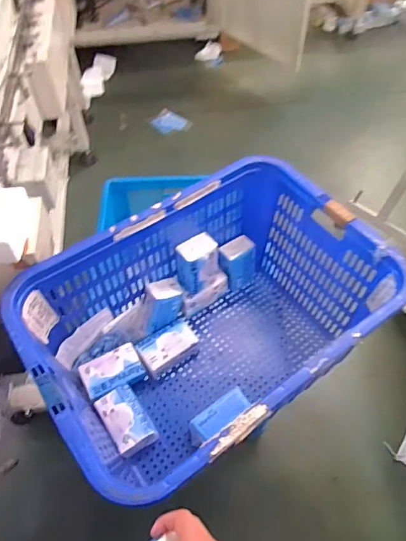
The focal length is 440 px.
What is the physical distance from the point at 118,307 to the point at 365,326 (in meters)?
0.582

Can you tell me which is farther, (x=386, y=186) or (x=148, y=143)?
(x=148, y=143)

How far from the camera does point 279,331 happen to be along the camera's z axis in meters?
1.182

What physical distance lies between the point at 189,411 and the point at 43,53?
130.5 cm

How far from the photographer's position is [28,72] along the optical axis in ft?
4.834

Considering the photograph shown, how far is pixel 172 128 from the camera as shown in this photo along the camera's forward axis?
8.355ft

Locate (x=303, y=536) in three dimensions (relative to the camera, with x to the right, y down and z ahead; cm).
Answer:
(30.2, 79.7, 130.2)

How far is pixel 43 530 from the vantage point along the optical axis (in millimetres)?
1511

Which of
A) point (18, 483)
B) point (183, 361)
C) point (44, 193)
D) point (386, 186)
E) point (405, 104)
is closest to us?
point (183, 361)

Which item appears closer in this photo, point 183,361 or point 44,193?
point 183,361

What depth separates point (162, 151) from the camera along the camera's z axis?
8.682 ft

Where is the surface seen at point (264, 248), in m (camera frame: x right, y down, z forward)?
(0.172, -0.062, 1.238)

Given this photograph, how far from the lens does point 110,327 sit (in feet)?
3.604

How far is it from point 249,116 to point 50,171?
157.7cm

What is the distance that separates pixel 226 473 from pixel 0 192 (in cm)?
104.1

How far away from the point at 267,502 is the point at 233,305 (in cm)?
64.1

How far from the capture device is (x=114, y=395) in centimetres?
101.8

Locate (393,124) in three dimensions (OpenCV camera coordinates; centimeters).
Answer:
(107.7, -82.9, 248.3)

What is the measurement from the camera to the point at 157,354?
3.505 feet

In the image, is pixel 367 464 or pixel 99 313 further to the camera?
pixel 367 464

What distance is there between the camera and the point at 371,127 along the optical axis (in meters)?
2.502

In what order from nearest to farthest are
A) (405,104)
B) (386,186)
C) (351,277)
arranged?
(351,277), (386,186), (405,104)

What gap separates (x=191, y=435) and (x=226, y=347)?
24.7 centimetres
